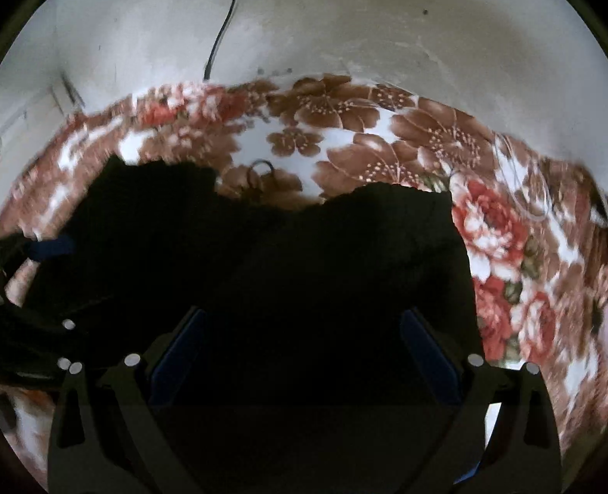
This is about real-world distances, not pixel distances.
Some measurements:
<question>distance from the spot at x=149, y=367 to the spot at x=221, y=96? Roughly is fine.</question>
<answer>That's roughly 48 centimetres.</answer>
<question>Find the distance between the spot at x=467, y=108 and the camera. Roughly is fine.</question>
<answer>About 34 centimetres.</answer>
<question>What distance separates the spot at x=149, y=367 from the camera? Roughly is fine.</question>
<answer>Close to 6 centimetres.</answer>
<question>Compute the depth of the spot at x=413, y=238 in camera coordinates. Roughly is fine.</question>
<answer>I'd say 17 centimetres.</answer>
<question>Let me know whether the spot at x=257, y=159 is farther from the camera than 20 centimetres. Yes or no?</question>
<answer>Yes.</answer>
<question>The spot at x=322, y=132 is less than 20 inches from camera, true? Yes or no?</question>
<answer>Yes.</answer>
